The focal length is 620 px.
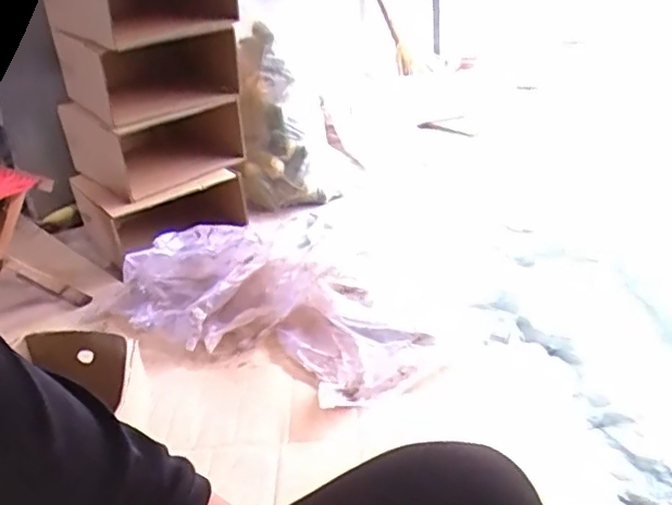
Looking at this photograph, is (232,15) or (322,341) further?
(232,15)

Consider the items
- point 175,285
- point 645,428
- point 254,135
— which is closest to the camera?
point 645,428

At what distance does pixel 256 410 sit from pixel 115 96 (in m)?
0.86

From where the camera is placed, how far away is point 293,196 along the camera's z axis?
1.90m

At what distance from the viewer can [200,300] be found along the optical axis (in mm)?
1260

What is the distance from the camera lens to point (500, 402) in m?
1.09

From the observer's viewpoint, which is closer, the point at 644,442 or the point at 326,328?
the point at 644,442

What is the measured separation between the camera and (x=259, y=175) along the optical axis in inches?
76.55

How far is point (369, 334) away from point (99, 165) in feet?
3.07

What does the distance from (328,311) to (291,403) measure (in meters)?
0.24

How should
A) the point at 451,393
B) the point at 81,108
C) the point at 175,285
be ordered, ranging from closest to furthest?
1. the point at 451,393
2. the point at 175,285
3. the point at 81,108

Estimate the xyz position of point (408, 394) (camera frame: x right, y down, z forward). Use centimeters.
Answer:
(12.6, 24.7, 108.4)

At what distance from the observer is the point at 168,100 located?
1.61 m

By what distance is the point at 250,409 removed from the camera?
43.55 inches

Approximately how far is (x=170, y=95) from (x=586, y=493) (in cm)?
130.8

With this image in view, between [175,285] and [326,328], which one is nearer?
[326,328]

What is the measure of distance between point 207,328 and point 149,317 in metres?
0.15

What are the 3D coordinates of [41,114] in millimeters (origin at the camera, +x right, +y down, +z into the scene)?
(-851, -398, 1803)

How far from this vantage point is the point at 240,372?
3.954 ft

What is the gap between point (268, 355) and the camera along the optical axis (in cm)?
128.3

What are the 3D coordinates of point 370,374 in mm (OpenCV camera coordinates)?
(61, 218, 1113)

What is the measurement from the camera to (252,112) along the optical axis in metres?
1.95

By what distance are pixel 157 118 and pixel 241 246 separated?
454mm
